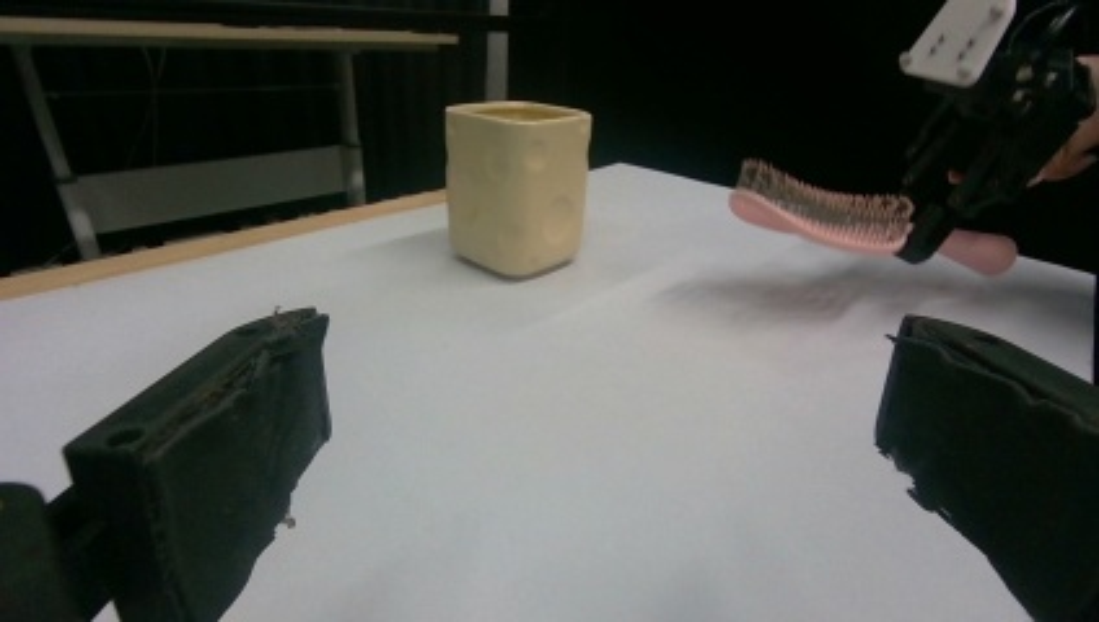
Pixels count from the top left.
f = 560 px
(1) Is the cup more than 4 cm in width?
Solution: Yes
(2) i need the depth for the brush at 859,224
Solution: 35.3 cm
